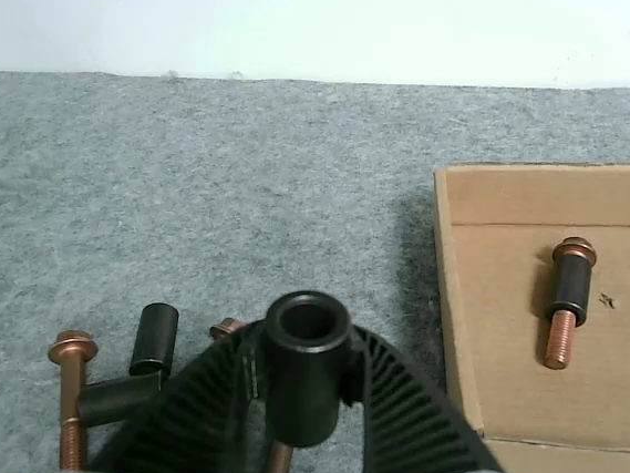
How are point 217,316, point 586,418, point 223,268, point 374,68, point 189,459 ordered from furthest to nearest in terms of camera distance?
1. point 374,68
2. point 223,268
3. point 217,316
4. point 586,418
5. point 189,459

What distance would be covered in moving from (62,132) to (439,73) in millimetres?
314

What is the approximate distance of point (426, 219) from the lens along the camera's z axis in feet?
0.98

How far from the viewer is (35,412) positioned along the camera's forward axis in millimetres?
225

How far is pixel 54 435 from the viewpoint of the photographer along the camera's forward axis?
8.51 inches

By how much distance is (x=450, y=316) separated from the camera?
0.20 metres

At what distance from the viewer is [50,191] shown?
0.35 m

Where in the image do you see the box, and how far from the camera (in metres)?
[454,294], 0.204 metres

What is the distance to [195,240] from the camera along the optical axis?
0.30 meters

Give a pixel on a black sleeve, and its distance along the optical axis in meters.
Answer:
(307, 368), 0.111 meters

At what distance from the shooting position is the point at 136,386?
214 mm

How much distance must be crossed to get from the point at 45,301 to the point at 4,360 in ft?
0.12

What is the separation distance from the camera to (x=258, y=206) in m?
0.32

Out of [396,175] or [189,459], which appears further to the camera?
[396,175]

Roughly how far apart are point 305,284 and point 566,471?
14.6cm

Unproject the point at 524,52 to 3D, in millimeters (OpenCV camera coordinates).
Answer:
(169, -148, 399)

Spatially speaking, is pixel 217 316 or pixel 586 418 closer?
pixel 586 418

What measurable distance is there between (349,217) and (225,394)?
21.8 centimetres

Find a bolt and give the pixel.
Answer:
(69, 398)

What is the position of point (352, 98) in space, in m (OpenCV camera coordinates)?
(0.032, -0.116, 0.420)
